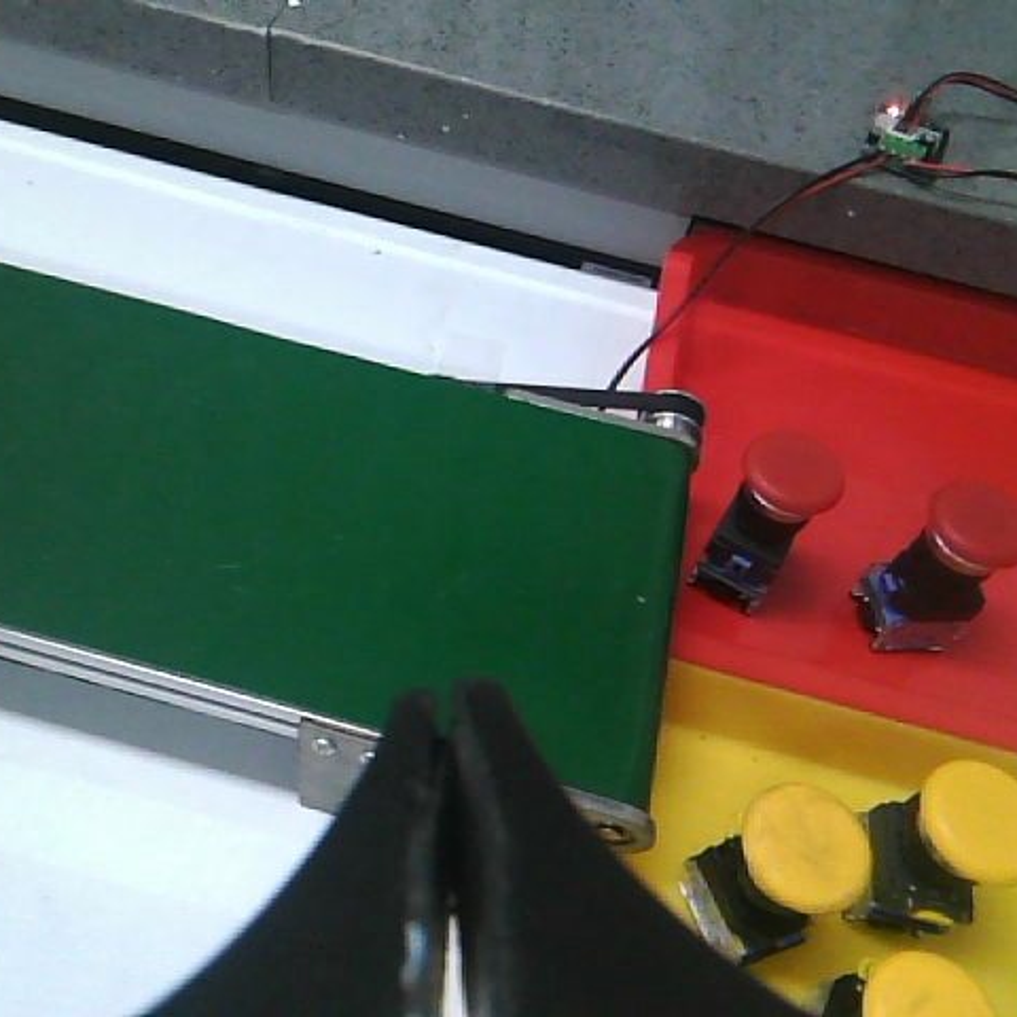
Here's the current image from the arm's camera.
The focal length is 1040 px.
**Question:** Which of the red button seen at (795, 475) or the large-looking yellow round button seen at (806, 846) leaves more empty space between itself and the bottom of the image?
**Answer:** the red button

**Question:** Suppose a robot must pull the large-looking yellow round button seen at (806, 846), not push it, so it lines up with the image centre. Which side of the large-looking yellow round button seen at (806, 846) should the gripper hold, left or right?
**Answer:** left

